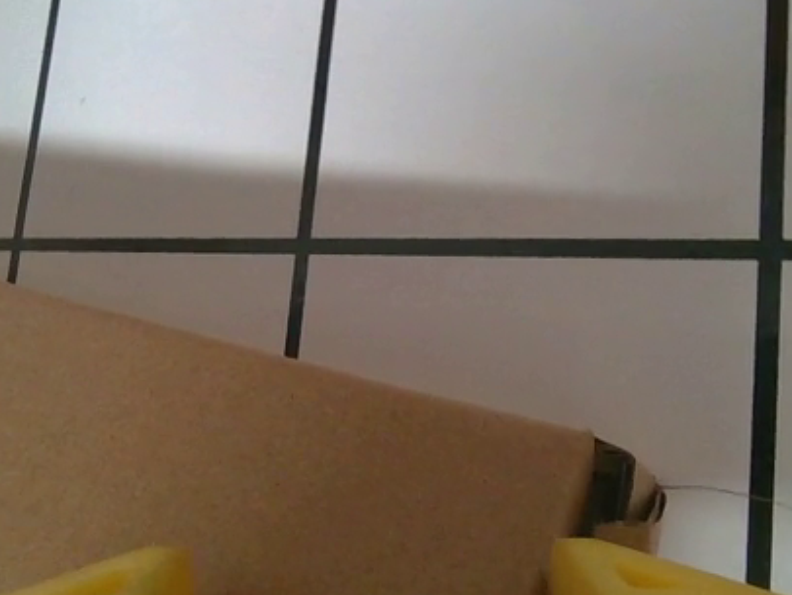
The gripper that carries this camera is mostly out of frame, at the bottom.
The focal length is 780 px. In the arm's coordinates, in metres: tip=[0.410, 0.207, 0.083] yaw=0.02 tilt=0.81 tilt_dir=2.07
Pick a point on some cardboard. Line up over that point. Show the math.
Cardboard: pixel (364, 550)
Where the gripper would land: (378, 581)
Offset right in the image ≈ -0.002 m
Offset up in the image ≈ 0.003 m
Image right, in the arm's axes = (cos(yaw), sin(yaw)) = (cos(0.02), sin(0.02)) = (1.000, 0.020)
Image up, in the arm's axes = (-sin(yaw), cos(yaw)) = (-0.020, 1.000)
Move = offset right × image right + offset up × image up = -0.002 × (1.000, 0.020) + 0.003 × (-0.020, 1.000) = (-0.002, 0.003) m
Target = tip + move = (0.410, 0.207) + (-0.002, 0.003) = (0.408, 0.210) m
Distance to move = √((-0.002)² + 0.003²) = 0.004 m
Lined up before the move (within 0.02 m)? 0.004 < 0.02, so yes
